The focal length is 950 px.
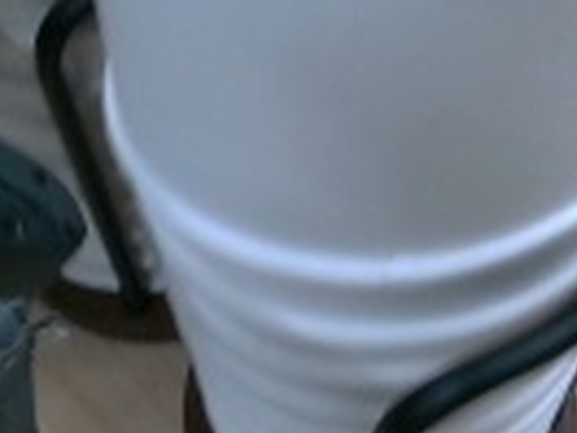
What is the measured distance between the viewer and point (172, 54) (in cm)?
12.1

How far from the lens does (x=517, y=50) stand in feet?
0.369

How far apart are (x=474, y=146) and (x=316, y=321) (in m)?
0.038

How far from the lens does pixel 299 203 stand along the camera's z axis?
0.129m

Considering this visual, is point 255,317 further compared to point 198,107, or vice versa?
point 255,317

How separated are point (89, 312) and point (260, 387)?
12.6 centimetres

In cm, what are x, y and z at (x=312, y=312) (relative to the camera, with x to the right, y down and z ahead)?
(0.4, 1.5, 14.2)

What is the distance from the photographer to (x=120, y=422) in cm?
27.1

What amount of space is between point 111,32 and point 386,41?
0.045 meters

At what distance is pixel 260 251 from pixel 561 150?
43mm

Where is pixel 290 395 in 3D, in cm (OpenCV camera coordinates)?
(0.0, 3.2, 16.5)

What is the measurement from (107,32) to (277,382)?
6.5 cm

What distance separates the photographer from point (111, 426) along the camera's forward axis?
271 millimetres

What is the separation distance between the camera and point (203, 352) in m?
0.179

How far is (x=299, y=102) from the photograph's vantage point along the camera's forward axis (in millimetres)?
117

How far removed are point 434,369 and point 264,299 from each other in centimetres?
3.0

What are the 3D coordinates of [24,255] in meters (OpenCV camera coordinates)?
(-0.043, 0.007, 0.154)

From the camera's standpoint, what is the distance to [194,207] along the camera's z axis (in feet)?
0.458

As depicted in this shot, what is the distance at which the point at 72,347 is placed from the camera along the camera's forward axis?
287 mm
